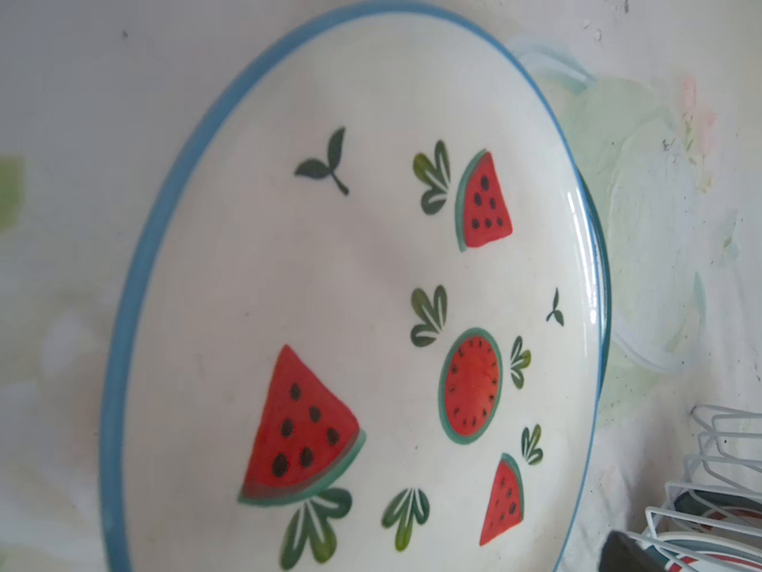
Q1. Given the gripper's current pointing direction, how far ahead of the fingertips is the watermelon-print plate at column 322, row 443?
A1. approx. 1.7in

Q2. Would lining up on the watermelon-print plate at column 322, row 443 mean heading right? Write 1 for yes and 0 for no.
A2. 0

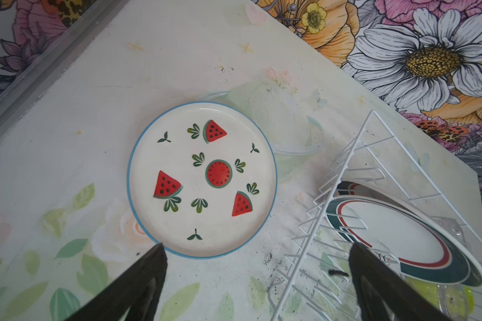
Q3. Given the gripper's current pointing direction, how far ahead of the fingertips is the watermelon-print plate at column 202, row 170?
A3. approx. 6.7in

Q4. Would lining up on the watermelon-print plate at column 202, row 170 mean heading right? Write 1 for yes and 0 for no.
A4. 0

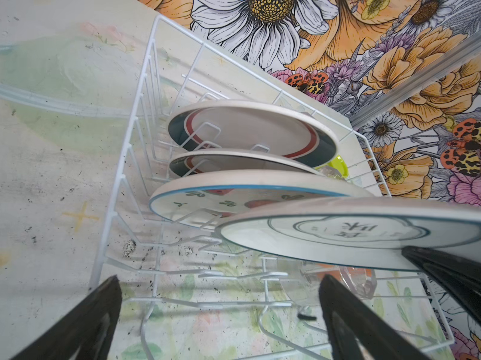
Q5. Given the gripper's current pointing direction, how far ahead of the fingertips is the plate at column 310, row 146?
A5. approx. 5.6in

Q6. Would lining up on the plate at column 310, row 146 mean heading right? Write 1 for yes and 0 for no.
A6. 1

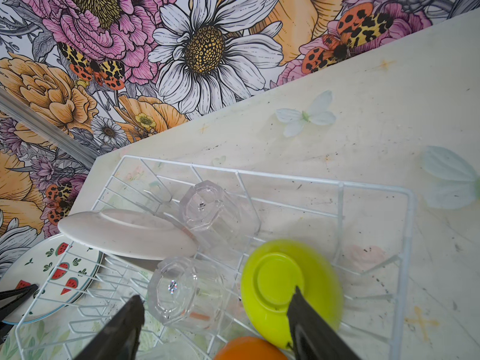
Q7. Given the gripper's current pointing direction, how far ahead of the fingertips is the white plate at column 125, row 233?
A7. approx. 5.6in

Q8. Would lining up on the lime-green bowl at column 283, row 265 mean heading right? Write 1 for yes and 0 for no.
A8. 1

